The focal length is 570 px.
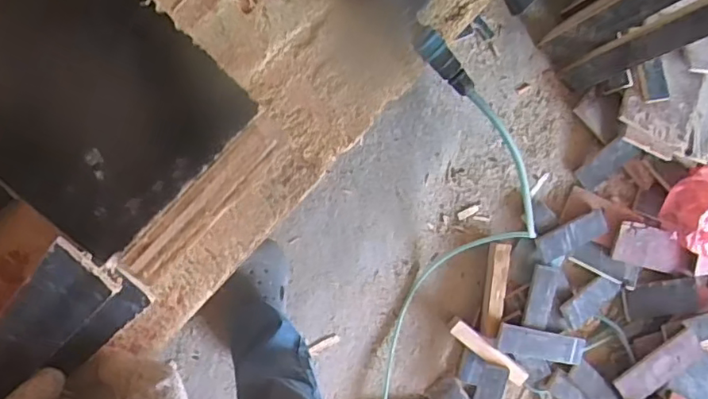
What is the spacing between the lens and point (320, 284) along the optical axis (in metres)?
1.226

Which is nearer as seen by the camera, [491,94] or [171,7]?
[171,7]

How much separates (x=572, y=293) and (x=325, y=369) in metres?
0.596

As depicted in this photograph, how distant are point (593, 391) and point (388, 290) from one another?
57.2cm

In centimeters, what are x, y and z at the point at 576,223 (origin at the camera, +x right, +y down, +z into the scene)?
(51.6, 5.6, 131.1)

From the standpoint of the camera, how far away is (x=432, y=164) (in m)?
1.252

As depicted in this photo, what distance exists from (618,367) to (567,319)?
19.7 cm

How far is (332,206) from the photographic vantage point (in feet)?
4.033

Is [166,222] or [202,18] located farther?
[202,18]

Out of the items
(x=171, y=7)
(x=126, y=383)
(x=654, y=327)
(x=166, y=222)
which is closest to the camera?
(x=166, y=222)

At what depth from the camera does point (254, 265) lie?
1.134 metres

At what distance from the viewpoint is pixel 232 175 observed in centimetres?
15.8

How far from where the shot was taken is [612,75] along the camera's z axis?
1.204 meters

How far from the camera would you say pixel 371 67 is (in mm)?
566

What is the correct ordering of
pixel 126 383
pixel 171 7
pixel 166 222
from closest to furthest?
pixel 166 222
pixel 126 383
pixel 171 7

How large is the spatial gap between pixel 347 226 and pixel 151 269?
108.1 centimetres

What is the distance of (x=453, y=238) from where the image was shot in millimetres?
1279

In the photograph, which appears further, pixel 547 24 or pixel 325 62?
pixel 547 24

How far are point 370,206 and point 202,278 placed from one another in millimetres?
716

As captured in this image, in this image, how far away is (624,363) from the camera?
1.361 m

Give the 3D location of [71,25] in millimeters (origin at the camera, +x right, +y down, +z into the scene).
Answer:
(-73, -45, 146)

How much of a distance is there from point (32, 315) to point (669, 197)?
4.364 ft

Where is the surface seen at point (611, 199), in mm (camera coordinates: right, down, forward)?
(613, -1, 1347)
